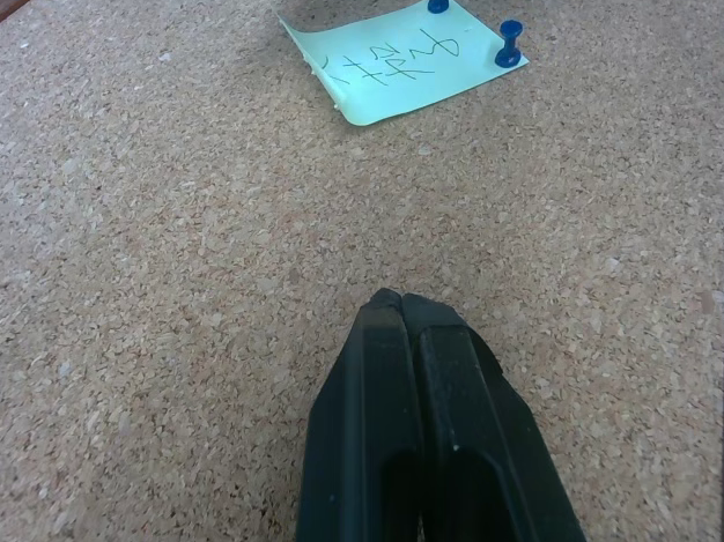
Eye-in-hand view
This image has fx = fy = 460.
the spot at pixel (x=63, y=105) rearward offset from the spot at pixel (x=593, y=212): 0.032 m
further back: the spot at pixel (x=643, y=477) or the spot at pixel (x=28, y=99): the spot at pixel (x=28, y=99)
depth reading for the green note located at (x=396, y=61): 0.149 m
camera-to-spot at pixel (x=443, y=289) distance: 0.108 m
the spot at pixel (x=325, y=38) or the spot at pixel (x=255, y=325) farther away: the spot at pixel (x=325, y=38)
